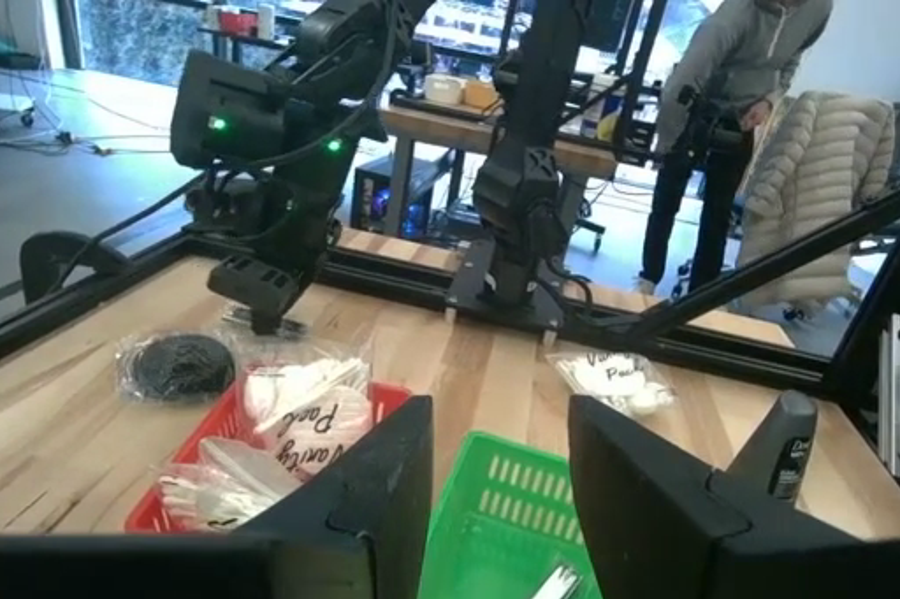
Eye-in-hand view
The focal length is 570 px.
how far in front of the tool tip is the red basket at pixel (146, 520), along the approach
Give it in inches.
Around 4.6 inches forward.
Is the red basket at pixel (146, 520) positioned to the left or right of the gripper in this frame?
Should be left.
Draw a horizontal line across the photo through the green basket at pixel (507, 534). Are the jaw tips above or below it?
The jaw tips appear above the green basket at pixel (507, 534) in the photo.
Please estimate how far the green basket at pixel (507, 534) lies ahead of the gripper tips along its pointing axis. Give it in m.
It's 0.195 metres.
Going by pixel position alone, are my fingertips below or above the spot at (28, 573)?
The fingertips appear above the spot at (28, 573) in the photo.
